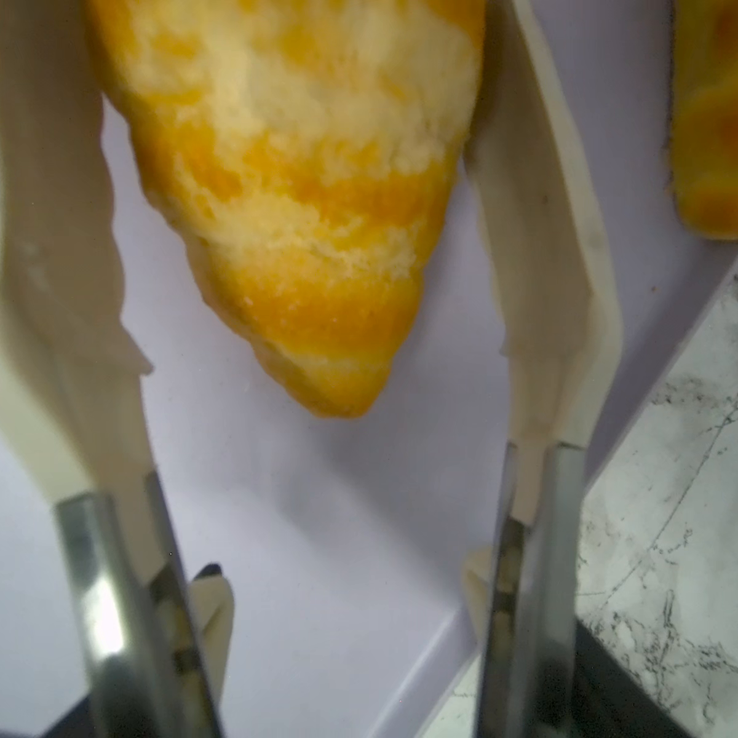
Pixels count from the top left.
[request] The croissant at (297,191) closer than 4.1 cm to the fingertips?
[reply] nope
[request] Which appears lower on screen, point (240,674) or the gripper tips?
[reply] point (240,674)
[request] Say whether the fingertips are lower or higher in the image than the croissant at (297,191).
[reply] lower
